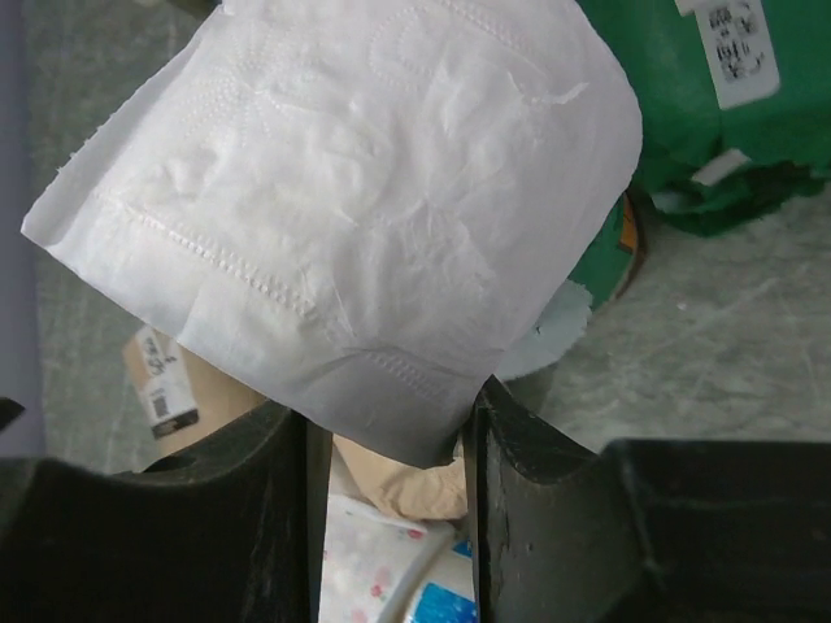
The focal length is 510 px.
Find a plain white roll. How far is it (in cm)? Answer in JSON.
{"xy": [351, 195], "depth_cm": 8.0}
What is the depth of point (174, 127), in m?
0.088
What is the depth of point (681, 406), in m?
0.288
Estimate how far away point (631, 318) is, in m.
0.299
